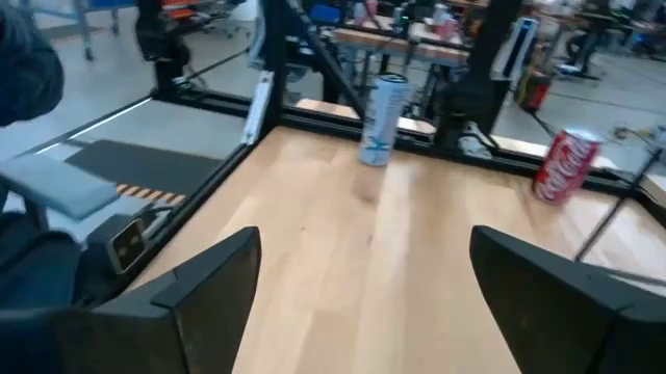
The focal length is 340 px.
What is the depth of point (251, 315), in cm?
32.8
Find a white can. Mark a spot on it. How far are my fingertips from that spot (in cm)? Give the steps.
Where the fingertips would meet: pixel (364, 242), depth ≈ 10.9 cm
White can: pixel (389, 94), depth ≈ 53.6 cm
Forward = object depth - fingertip depth = 53.6 - 10.9 = 42.7 cm
Right of the fingertips ≈ 8.2 cm
Down from the fingertips ≈ -16.4 cm
Distance = √(forward² + right² + down²) = √(42.7² + 8.2² + (-16.4)²) = 46.5 cm
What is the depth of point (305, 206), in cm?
48.7
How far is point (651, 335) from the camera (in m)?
0.05
